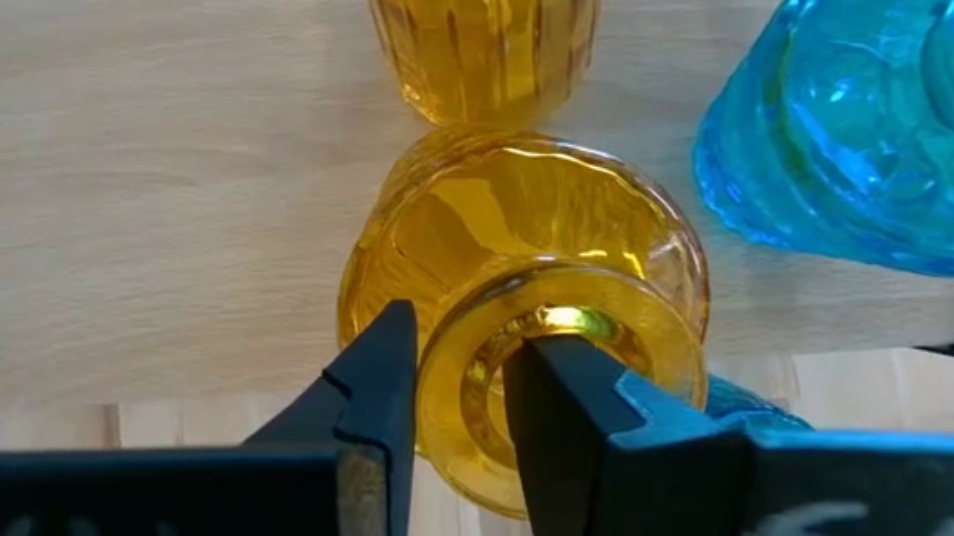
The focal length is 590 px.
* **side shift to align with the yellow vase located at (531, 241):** Right by 12 mm
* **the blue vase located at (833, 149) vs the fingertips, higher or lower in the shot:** Higher
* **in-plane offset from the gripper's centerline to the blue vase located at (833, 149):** Right by 68 mm; up by 31 mm
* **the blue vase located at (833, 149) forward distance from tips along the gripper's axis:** 9 mm
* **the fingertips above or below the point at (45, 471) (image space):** Above
